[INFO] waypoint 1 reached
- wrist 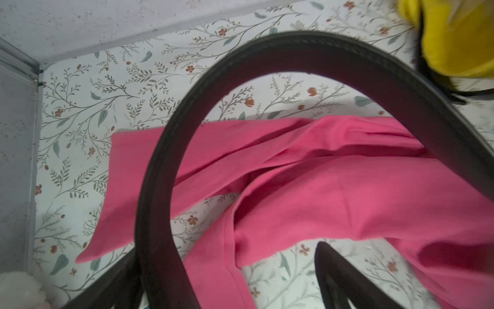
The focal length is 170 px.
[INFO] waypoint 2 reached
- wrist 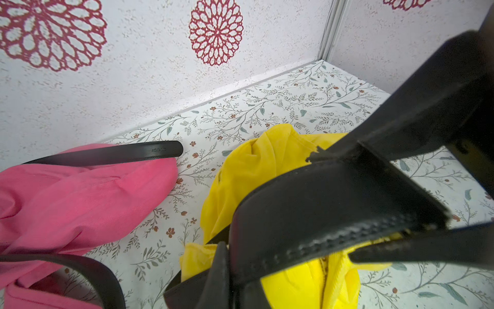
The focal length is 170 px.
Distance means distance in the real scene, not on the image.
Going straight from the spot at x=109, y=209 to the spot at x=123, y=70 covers 329 mm.
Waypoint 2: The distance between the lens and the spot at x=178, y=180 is 388 mm.
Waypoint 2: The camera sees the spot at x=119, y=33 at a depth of 391 mm.
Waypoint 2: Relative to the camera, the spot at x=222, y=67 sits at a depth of 552 mm.
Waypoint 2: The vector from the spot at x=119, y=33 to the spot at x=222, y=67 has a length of 275 mm.
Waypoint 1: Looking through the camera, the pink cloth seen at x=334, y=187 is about 200 mm away.
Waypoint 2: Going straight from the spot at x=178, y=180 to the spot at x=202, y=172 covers 54 mm.
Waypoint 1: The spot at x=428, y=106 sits 66 mm from the camera.
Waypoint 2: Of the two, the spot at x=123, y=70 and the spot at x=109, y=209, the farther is the spot at x=123, y=70.
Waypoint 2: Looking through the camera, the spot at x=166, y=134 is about 482 mm away.
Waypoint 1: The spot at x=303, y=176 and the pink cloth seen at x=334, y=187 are 35 mm apart.
